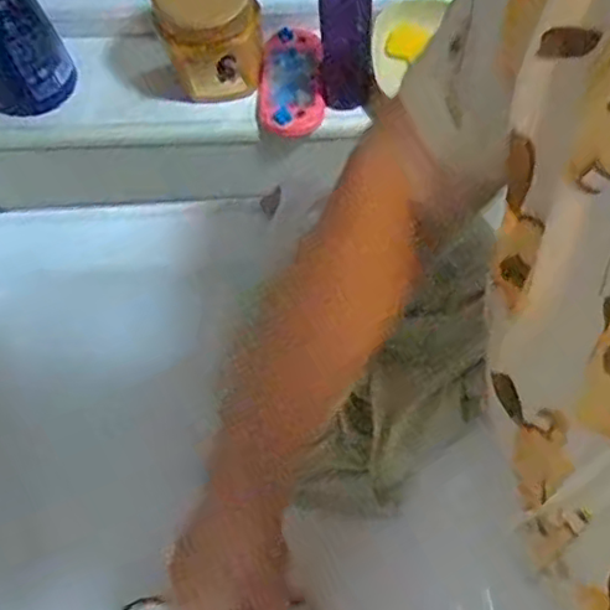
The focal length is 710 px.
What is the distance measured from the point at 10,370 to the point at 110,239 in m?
0.12

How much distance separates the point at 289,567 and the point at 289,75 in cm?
47.9

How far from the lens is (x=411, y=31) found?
774 mm

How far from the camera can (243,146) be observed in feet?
2.47

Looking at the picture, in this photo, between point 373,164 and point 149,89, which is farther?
point 149,89

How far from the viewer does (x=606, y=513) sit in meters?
0.29

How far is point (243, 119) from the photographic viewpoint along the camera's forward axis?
763 mm

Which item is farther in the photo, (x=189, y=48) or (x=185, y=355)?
(x=189, y=48)

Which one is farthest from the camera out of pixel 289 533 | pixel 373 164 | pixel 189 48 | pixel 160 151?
pixel 160 151

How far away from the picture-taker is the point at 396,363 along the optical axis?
1.613 feet

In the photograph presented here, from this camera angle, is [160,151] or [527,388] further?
[160,151]

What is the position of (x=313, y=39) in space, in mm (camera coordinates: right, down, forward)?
(11, -275, 754)

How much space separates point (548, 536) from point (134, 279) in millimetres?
347

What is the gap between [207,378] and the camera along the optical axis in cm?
57.9

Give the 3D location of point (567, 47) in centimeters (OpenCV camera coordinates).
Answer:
(9.6, -9.3, 25.5)

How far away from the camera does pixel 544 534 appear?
33.8 cm

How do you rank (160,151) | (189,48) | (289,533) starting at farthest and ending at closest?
(160,151)
(189,48)
(289,533)

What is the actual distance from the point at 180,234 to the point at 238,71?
0.27 m

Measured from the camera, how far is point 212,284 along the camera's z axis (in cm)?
56.4

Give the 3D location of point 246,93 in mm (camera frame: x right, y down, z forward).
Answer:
(-59, -222, 771)

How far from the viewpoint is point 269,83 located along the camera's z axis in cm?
74.2

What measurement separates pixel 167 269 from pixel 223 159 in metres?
0.24

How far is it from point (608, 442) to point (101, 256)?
0.38 m
